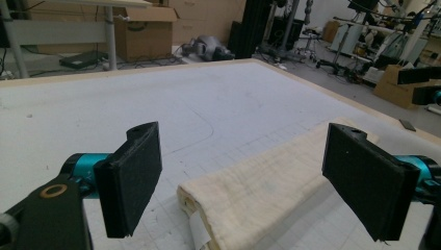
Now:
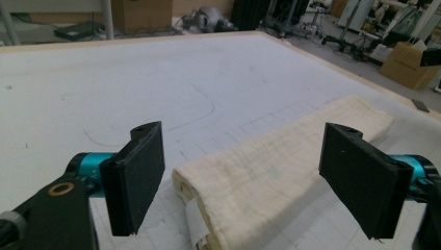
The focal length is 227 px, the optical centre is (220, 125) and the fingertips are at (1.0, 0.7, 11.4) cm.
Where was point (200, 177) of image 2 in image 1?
[202, 192]
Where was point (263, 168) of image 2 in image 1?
[258, 184]
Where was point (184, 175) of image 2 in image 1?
[188, 190]
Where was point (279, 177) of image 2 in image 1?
[272, 192]
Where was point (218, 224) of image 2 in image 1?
[218, 232]
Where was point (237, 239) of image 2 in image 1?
[235, 245]
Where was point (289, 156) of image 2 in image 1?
[282, 173]
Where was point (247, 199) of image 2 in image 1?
[244, 211]
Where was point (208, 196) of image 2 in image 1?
[209, 208]
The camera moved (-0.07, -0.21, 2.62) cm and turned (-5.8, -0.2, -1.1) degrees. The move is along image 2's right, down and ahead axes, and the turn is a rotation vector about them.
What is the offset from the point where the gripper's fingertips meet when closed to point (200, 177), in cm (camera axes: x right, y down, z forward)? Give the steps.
Match in image 1: (202, 192)
Lens distortion: small
Corrected for the turn = (202, 192) rotated by (5.8, 0.2, 1.1) degrees = (202, 167)
Disparity in y = 167 − 177 = -10 px
Pixels from centre = 167 − 125 = 42 px
Depth = (focal length × move down − pixels from centre × move ahead) / disparity = (227 × (-0.21) − 42 × 2.62) / (-10) = (-47.67 − 110.04) / (-10) = -157.71 / (-10) = 15.8 cm
Right of the camera = (x − centre x) × depth / focal length = (200 − 220) × 15.8 / 227 = -1.4 cm
Down from the camera = (y − centre y) × depth / focal length = (177 − 125) × 15.8 / 227 = 3.6 cm
Offset = (right, down, depth) − fingertips = (-1.4, 3.6, 15.8) − (1.0, 0.7, 11.4) = (-2.4, 2.9, 4.4) cm
Between the fingers? no
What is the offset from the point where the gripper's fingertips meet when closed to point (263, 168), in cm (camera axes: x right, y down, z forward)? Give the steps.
Match in image 1: (258, 184)
Lens distortion: small
Corrected for the turn = (258, 184) rotated by (5.8, 0.2, 1.1) degrees = (257, 161)
Disparity in y = 161 − 168 = -7 px, too small to triangulate
Depth by eye ≈ 19.2 cm
Right of the camera = (x − centre x) × depth / focal length = (263 − 220) × 19.2 / 227 = 3.6 cm
Down from the camera = (y − centre y) × depth / focal length = (168 − 125) × 19.2 / 227 = 3.6 cm
Offset = (right, down, depth) − fingertips = (3.6, 3.6, 19.2) − (1.0, 0.7, 11.4) = (2.6, 2.9, 7.8) cm
Between the fingers? no
